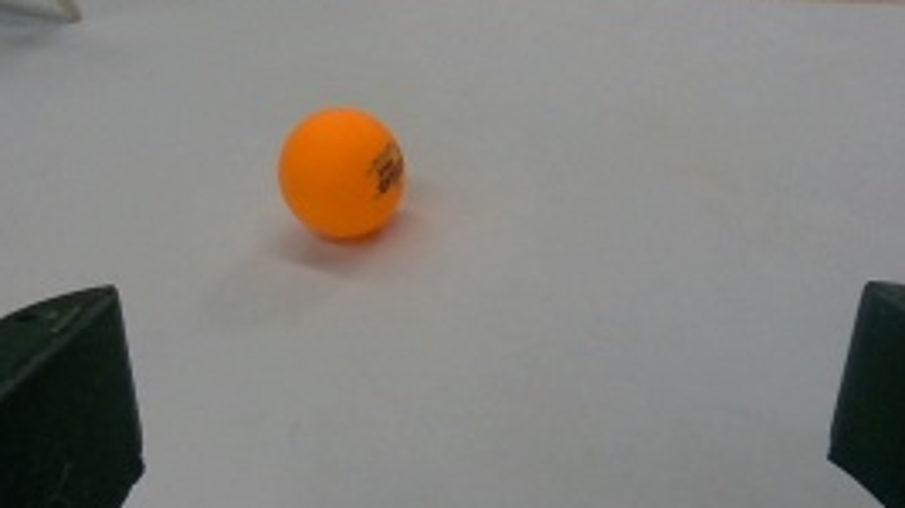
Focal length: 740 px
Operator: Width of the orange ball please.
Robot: 1.5 inches
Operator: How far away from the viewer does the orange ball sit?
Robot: 8.7 inches
